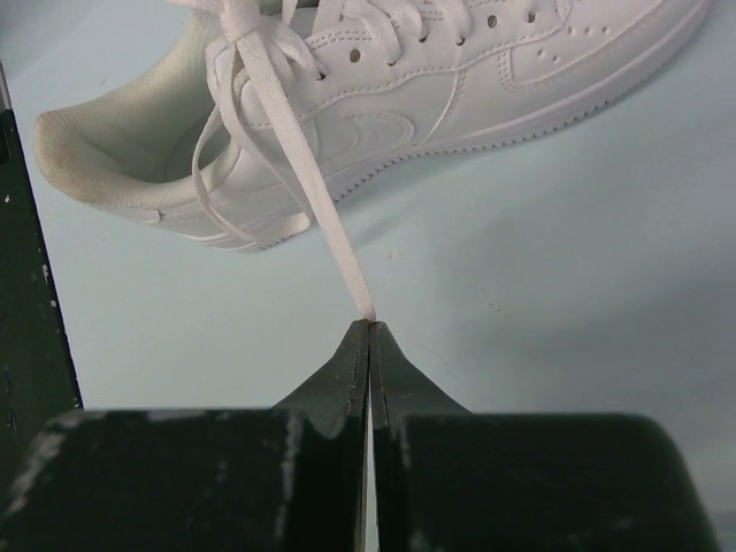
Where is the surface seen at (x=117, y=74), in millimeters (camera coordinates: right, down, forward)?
(-189, -151, 329)

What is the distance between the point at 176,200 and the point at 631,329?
0.205m

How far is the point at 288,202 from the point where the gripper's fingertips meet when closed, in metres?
0.087

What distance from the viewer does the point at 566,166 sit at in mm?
214

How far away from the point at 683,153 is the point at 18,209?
0.447 metres

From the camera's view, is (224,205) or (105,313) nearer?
(224,205)

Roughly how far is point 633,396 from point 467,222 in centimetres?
10.9

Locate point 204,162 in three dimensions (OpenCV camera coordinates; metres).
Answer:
(-0.070, -0.048, 0.185)

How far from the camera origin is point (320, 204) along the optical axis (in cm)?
14.5

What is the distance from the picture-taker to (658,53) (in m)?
0.183

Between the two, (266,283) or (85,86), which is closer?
(266,283)

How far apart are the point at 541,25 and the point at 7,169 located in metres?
0.412

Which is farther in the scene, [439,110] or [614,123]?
[614,123]

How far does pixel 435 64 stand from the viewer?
0.160 metres

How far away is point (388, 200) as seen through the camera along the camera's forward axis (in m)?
0.244

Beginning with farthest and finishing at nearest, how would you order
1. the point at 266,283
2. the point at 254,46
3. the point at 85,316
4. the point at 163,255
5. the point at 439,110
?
the point at 85,316 > the point at 163,255 > the point at 266,283 > the point at 439,110 > the point at 254,46

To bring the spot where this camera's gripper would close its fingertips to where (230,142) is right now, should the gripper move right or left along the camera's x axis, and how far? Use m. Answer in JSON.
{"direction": "left", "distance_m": 0.053}

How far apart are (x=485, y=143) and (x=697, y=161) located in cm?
9.2

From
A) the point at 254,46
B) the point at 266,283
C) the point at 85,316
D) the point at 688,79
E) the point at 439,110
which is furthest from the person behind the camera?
the point at 85,316

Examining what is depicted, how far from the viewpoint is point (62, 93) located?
350 millimetres

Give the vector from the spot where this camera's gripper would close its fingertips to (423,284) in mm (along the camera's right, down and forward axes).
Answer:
(27, -14, 84)

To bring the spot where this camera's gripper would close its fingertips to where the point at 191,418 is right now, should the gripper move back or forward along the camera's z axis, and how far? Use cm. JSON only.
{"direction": "back", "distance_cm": 11.5}

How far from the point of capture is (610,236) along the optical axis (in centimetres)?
20.5

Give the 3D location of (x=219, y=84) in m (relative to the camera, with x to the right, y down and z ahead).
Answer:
(-0.056, -0.070, 0.161)

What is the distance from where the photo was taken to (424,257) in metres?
0.235

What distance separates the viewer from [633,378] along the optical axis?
19.7cm

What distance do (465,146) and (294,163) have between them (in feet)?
0.334
